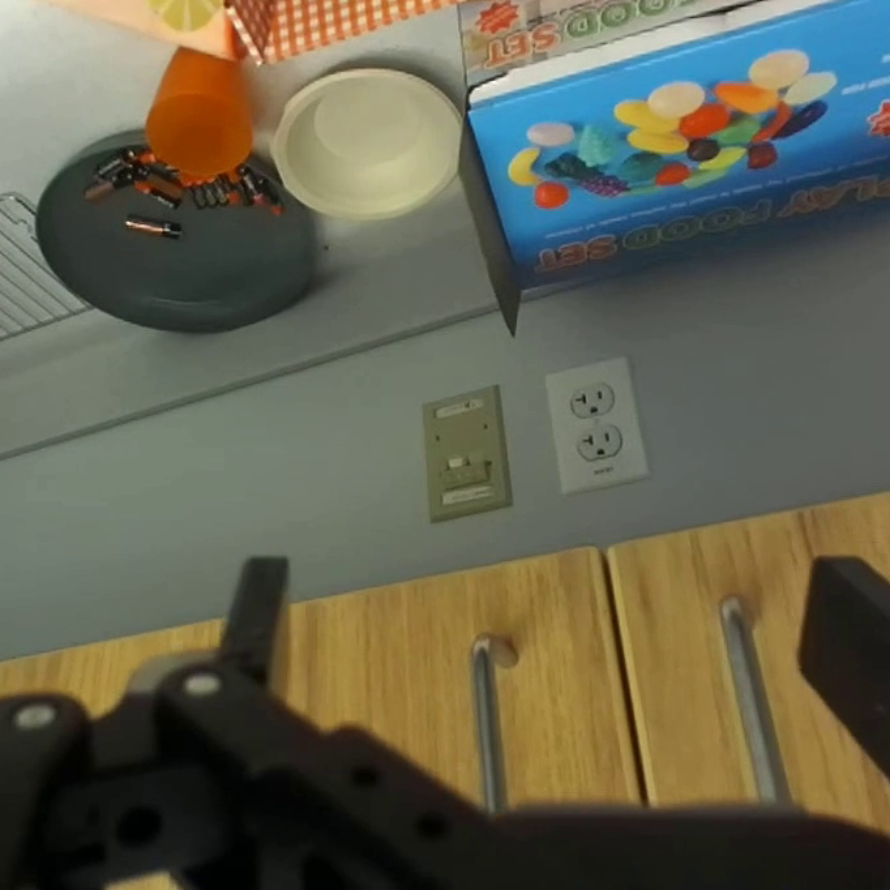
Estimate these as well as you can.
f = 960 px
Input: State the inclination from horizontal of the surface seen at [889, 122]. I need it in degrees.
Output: 7
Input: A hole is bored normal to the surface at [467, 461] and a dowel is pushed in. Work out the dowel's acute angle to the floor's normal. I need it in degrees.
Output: 86
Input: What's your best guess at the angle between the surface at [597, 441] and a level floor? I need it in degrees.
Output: 85
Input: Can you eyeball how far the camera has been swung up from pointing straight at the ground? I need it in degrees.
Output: 59
